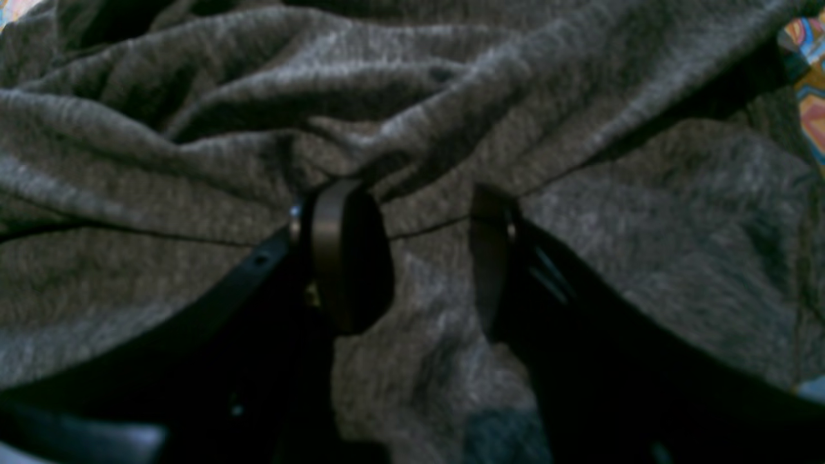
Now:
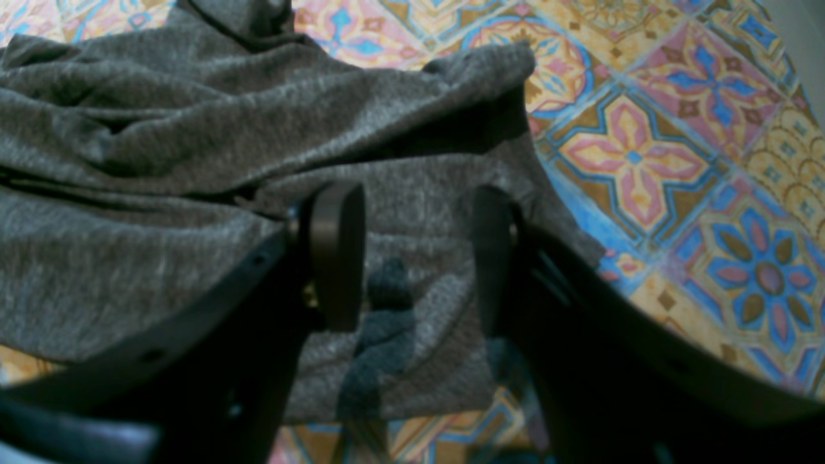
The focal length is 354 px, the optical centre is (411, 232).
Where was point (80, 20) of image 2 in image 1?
out of view
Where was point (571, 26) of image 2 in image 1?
out of view
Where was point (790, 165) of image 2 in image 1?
out of view
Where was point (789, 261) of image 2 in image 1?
out of view
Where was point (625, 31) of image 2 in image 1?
out of view
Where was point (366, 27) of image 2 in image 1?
out of view
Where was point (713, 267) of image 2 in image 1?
out of view
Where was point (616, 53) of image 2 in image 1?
out of view
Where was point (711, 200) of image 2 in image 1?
out of view
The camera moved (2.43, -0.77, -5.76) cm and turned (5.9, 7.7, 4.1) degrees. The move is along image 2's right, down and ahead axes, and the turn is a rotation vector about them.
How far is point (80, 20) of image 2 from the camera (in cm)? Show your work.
Match in image 1: out of view, so can't triangulate
Depth ≈ 23.1 cm
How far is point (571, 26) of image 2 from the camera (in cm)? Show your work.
Match in image 1: out of view, so can't triangulate
Depth ≈ 25.3 cm
